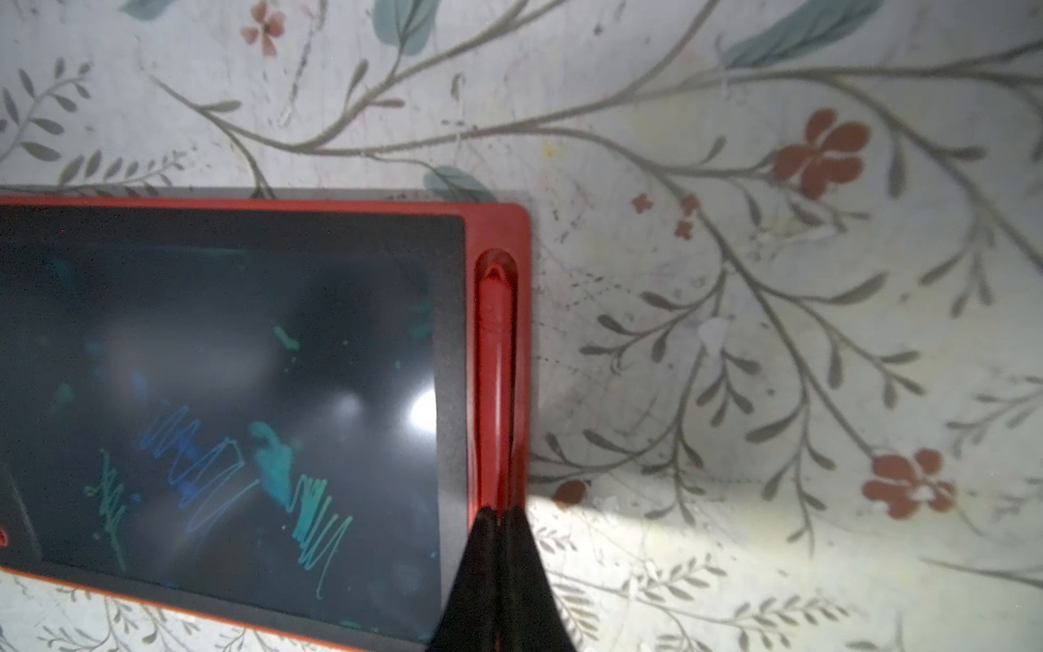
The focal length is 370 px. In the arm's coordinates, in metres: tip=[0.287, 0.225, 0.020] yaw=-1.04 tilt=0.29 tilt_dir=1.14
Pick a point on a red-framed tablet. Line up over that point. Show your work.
Red-framed tablet: pixel (265, 365)
Going straight down, the gripper lands at: (513, 502)
Error right in the image ≈ -0.071 m
Error up in the image ≈ 0.036 m
Image right, in the arm's axes = (cos(yaw), sin(yaw)) = (cos(-1.04), sin(-1.04)) = (0.506, -0.862)
Image up, in the arm's axes = (-sin(yaw), cos(yaw)) = (0.862, 0.506)
Move = error right × image right + error up × image up = -0.071 × (0.506, -0.862) + 0.036 × (0.862, 0.506) = (-0.005, 0.079) m
Goal = tip + move = (0.287, 0.225) + (-0.005, 0.079) = (0.282, 0.304) m
Distance to move = √((-0.005)² + 0.079²) = 0.079 m
Lined up to begin with (within 0.02 m)? 0.079 ≥ 0.02, so no
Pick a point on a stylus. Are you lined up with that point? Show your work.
Stylus: pixel (497, 288)
Going straight down, the gripper lands at: (513, 502)
Error right in the image ≈ -0.003 m
Error up in the image ≈ 0.058 m
Image right, in the arm's axes = (cos(yaw), sin(yaw)) = (cos(-1.04), sin(-1.04)) = (0.506, -0.862)
Image up, in the arm's axes = (-sin(yaw), cos(yaw)) = (0.862, 0.506)
Move = error right × image right + error up × image up = -0.003 × (0.506, -0.862) + 0.058 × (0.862, 0.506) = (0.048, 0.032) m
Goal = tip + move = (0.287, 0.225) + (0.048, 0.032) = (0.335, 0.257) m
Distance to move = √(0.048² + 0.032²) = 0.058 m
Lined up (within 0.02 m)? 0.058 ≥ 0.02, so no
